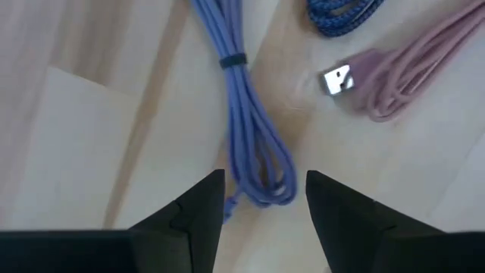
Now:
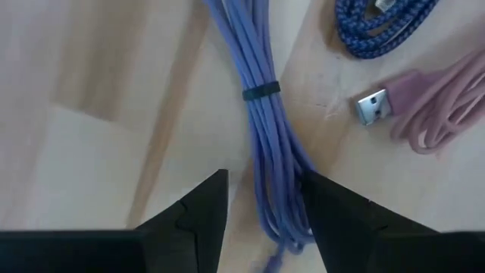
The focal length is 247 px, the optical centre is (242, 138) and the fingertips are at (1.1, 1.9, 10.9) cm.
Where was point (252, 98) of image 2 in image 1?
[226, 66]
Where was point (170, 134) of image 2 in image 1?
[158, 100]
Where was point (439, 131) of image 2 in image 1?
[392, 103]
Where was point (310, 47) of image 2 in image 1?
[284, 27]
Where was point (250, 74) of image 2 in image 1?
[223, 43]
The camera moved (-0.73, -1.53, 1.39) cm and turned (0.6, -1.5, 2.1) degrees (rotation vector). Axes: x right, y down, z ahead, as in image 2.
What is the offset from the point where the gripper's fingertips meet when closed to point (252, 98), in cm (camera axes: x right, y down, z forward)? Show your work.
Same point in image 1: (226, 66)
Lens distortion: small
With the camera's turn undone = (226, 66) rotated by (-0.6, 1.5, -2.1) degrees = (230, 69)
Shift in y = 69 - 98 = -29 px
Pixels from centre = 69 - 138 = -69 px
Depth = (focal length * move down - pixels from centre * move ahead) / shift = (247 * (-1.53) - (-69) * 1.39) / (-29) = (-377.91 - (-95.91)) / (-29) = -282 / (-29) = 9.7 cm
Right of the camera = (x - centre x) * depth / focal length = (252 - 242) * 9.7 / 247 = 0.4 cm
Down from the camera = (y - centre y) * depth / focal length = (98 - 138) * 9.7 / 247 = -1.6 cm
From the fingertips = (right, down, depth) - fingertips = (0.4, -1.6, 9.7) - (1.1, 1.9, 10.9) = (-0.7, -3.5, -1.2) cm
Between the fingers? no
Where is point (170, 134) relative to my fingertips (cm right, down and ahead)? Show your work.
Same point in image 1: (158, 100)
Lens distortion: small
With the camera's turn undone = (158, 100) rotated by (-0.6, 1.5, -2.1) degrees = (164, 106)
Shift in y = 106 - 134 = -28 px
Pixels from centre = 106 - 138 = -32 px
Depth = (focal length * move down - pixels from centre * move ahead) / shift = (247 * (-1.53) - (-32) * 1.39) / (-28) = (-377.91 - (-44.48)) / (-28) = -333.43 / (-28) = 11.9 cm
Right of the camera = (x - centre x) * depth / focal length = (170 - 242) * 11.9 / 247 = -3.5 cm
Down from the camera = (y - centre y) * depth / focal length = (134 - 138) * 11.9 / 247 = -0.2 cm
From the fingertips = (right, down, depth) - fingertips = (-3.5, -0.2, 11.9) - (1.1, 1.9, 10.9) = (-4.6, -2.1, 1.0) cm
Between the fingers? no
